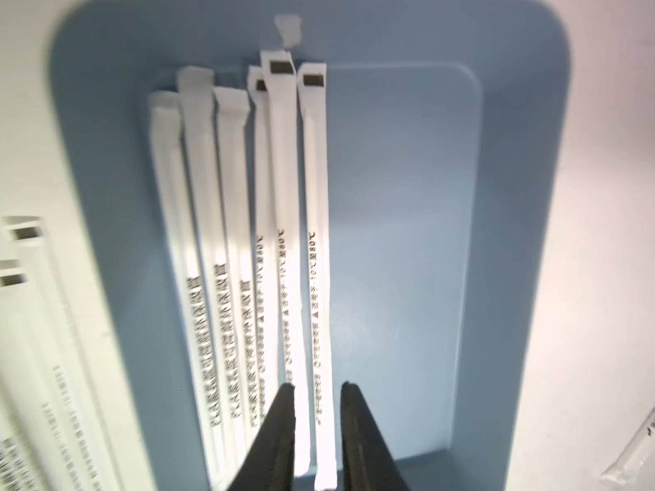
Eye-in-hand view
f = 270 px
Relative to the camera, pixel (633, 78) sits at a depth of 14.9 cm.
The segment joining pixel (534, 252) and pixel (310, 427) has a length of 16.1 cm.
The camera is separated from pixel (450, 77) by 13.3 cm.
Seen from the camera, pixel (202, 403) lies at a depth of 16.6 cm.
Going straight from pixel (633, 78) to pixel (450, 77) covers 10.7 cm.
